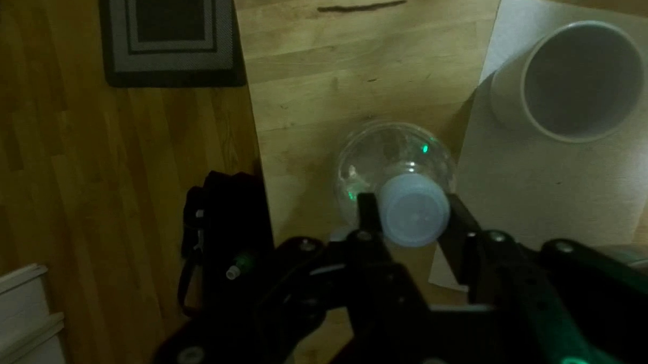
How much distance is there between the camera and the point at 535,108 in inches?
13.55

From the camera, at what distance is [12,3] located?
137.7cm

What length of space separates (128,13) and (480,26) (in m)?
1.31

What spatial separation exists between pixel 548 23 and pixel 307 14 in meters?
0.22

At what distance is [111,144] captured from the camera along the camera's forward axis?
4.571ft

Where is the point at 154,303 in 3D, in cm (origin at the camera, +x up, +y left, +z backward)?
(-44.6, 62.0, -146.4)

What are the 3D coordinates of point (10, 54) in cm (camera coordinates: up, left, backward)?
(45.0, 109.9, -140.5)

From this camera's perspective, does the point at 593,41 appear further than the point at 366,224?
Yes

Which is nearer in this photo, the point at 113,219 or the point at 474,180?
the point at 474,180

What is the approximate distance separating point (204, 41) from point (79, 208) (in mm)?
765

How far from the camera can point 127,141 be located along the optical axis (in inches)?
54.41

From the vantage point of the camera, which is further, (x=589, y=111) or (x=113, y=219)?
(x=113, y=219)

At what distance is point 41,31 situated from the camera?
137.5 cm

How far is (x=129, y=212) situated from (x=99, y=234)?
0.15m

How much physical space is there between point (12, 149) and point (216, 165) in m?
0.78

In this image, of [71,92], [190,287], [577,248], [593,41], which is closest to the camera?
[577,248]

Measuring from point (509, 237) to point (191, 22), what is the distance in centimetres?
135.7

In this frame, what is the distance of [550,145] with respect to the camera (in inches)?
14.10

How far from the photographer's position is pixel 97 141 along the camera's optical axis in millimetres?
1400

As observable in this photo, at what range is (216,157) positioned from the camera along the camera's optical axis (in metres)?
1.34

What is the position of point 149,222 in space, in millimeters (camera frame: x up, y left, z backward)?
(-145, 620, -1416)

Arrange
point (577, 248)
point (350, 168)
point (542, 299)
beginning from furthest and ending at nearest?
point (350, 168) > point (577, 248) > point (542, 299)

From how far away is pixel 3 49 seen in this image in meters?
1.41
